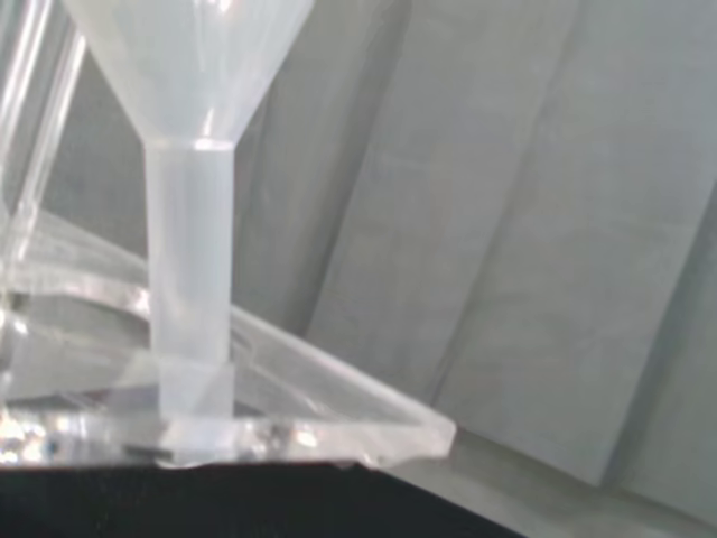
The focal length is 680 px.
Between point <643, 277> and point <307, 256>, the one that comes first in depth is point <643, 277>.
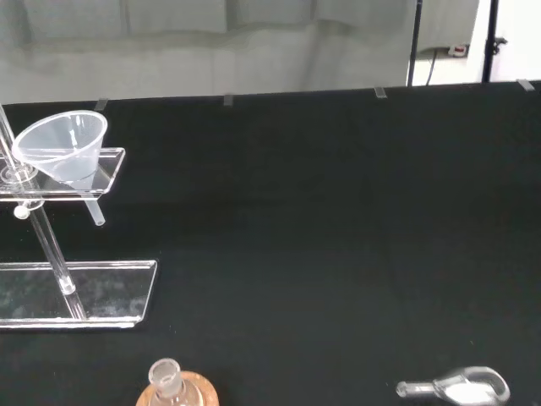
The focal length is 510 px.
Between point <163, 271> and point <325, 79>, the one that comes first in depth is point <163, 271>.
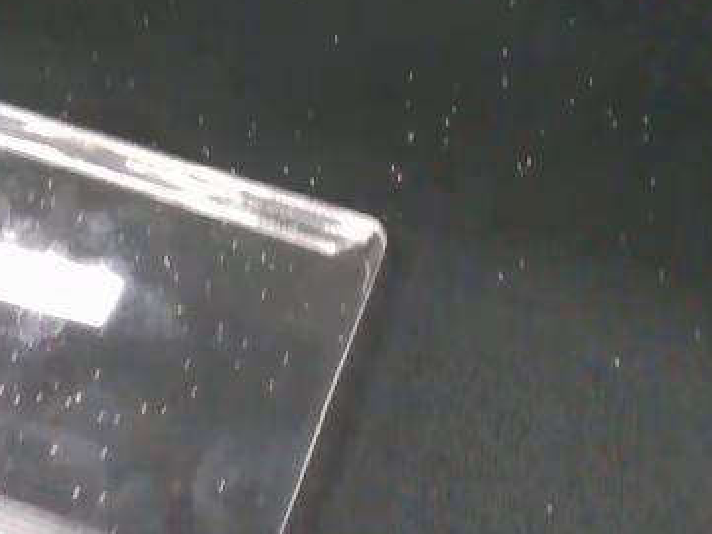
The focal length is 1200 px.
Between point <570, 178> and point <488, 525>, the one that comes first in depth is point <488, 525>.
